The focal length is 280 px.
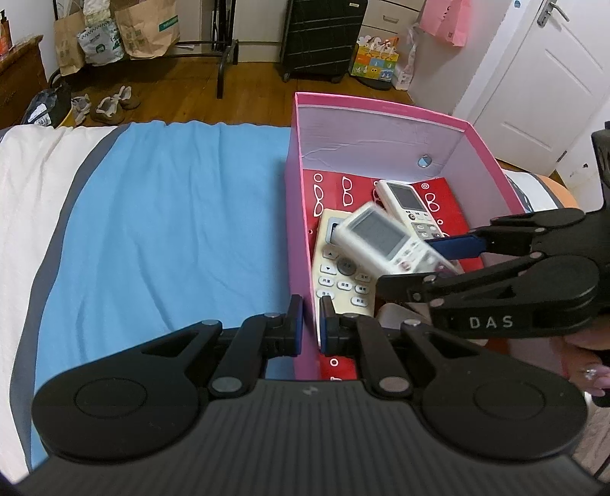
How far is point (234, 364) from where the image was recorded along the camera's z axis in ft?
0.223

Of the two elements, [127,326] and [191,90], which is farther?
[191,90]

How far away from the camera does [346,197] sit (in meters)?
0.302

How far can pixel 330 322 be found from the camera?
104 mm

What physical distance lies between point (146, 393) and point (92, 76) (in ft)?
6.175

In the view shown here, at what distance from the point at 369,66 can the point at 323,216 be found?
1530 mm

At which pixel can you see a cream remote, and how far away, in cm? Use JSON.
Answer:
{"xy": [341, 279], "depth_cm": 22.5}

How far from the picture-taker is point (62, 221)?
0.781 feet

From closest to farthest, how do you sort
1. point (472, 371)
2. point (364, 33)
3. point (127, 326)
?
point (472, 371)
point (127, 326)
point (364, 33)

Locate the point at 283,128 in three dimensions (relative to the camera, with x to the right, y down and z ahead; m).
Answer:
(-0.034, -0.151, 0.379)

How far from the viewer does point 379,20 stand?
4.042ft

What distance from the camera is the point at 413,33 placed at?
48.99 inches

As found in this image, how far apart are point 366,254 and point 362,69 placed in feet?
5.166

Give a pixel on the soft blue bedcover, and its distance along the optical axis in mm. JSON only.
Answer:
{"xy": [172, 229], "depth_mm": 262}

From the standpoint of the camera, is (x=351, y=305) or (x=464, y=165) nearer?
(x=351, y=305)

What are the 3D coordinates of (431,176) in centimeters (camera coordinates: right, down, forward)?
(16.1, -7.9, 34.2)

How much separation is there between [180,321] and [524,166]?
75.93 inches

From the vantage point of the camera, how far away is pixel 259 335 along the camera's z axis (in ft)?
0.279

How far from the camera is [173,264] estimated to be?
0.796ft
